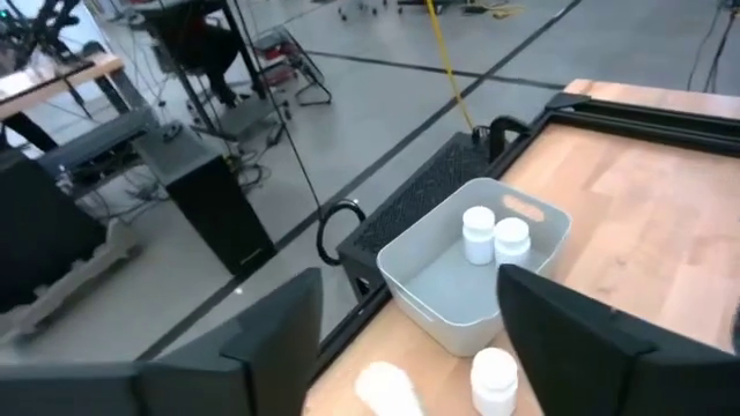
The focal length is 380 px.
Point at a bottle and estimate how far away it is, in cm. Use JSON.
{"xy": [494, 379], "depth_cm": 31.3}
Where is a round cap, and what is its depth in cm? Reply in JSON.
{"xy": [479, 217], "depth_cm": 44.8}
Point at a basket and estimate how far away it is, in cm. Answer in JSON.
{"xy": [443, 288], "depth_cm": 47.2}
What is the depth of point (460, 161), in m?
1.106
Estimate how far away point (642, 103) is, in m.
0.659
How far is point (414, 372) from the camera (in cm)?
40.1
